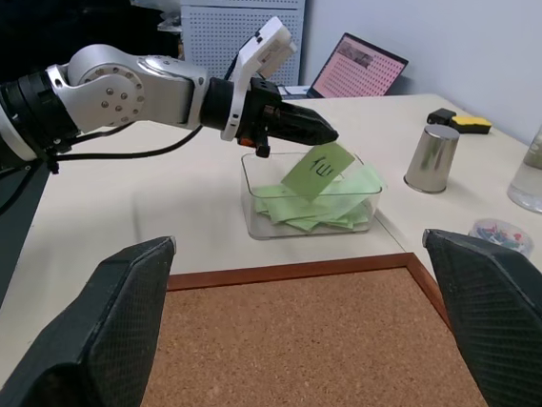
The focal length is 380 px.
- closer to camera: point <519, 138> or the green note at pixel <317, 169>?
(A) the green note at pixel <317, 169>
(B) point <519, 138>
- (A)
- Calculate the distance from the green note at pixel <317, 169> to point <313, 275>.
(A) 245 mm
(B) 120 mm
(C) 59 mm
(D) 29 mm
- (B)
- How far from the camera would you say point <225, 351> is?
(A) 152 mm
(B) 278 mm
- (B)
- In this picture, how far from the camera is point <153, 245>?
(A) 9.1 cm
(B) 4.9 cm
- (A)
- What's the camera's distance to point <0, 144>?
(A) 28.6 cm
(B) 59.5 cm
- (A)
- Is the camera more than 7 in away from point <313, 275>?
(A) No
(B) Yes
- (B)
